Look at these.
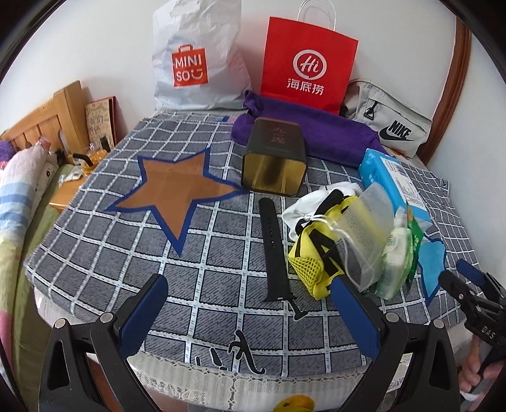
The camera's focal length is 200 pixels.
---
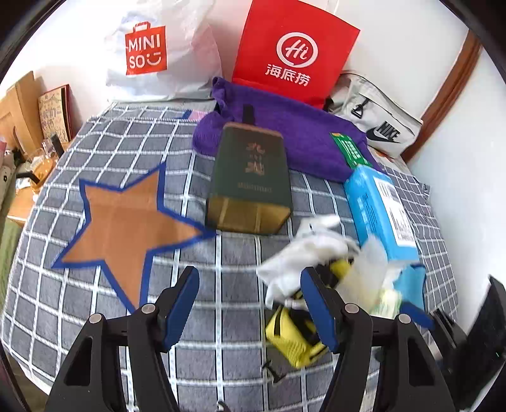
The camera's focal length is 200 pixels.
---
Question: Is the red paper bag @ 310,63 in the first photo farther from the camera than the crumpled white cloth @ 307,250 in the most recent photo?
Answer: Yes.

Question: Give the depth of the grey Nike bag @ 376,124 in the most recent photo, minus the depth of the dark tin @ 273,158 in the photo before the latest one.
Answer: 16.0 centimetres.

